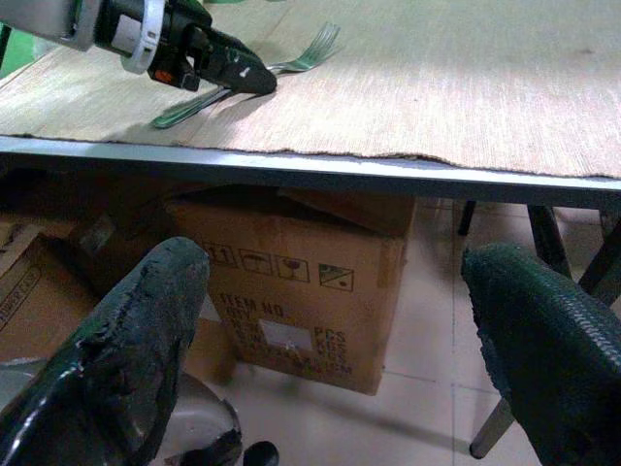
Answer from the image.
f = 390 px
Q1. Let me check the distance from the point at 382,72 to the brown cardboard box at 310,282.
A1. approximately 31.7 cm

Q2. please estimate depth for the point at 289,294
A2. approximately 61.4 cm

Q3. Please estimate how far the point at 506,25 lies from the point at 409,322.
A3. approximately 66.4 cm

Q4. At what distance from the camera does the point at 291,70 appear?
A4. approximately 36.1 cm

Q5. Measure the point at 291,70 to the point at 82,130, straight line.
A5. approximately 19.0 cm

